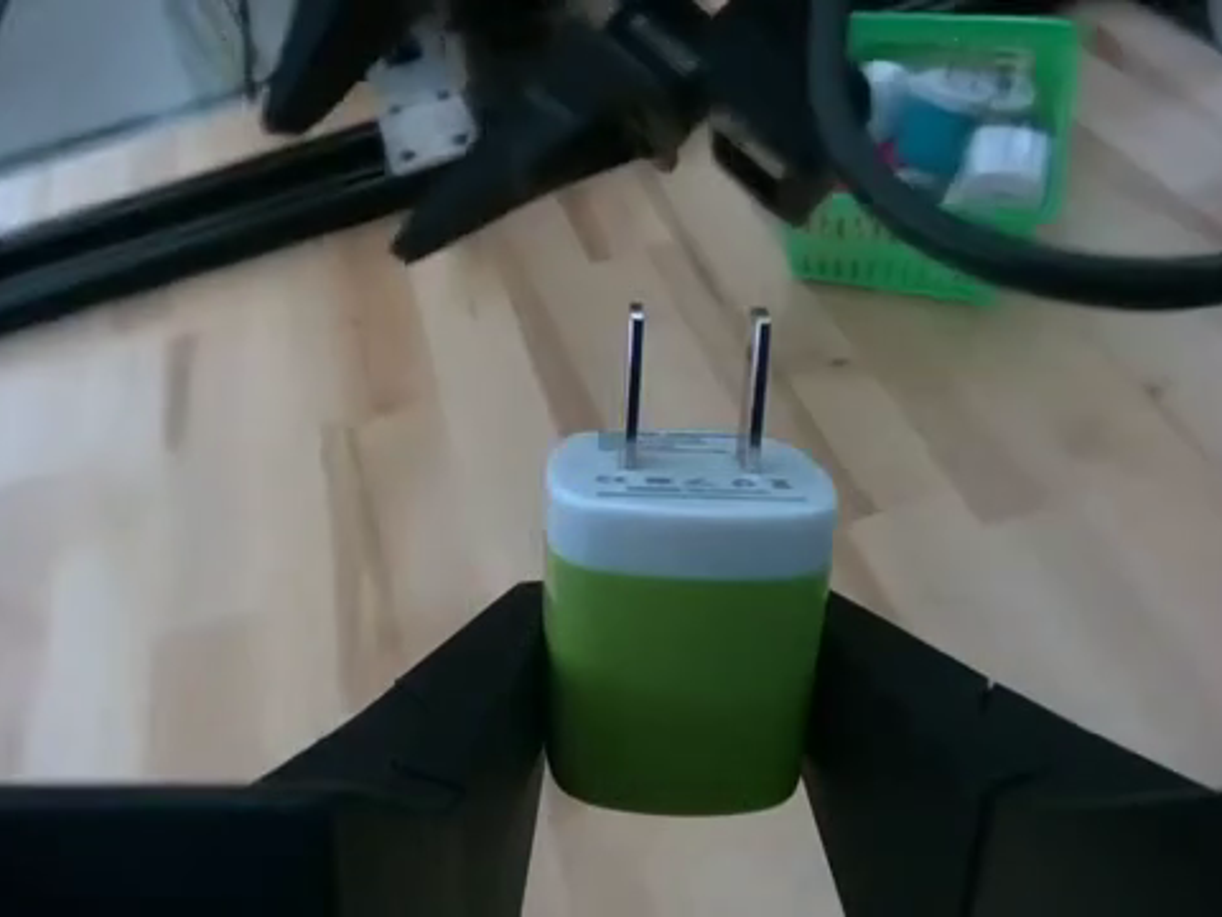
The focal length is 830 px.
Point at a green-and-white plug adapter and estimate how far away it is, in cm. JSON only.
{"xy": [693, 513], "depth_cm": 7.7}
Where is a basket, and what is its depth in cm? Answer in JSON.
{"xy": [846, 253], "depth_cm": 35.8}
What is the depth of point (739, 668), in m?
0.08
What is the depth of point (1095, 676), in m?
0.26
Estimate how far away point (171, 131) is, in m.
0.56
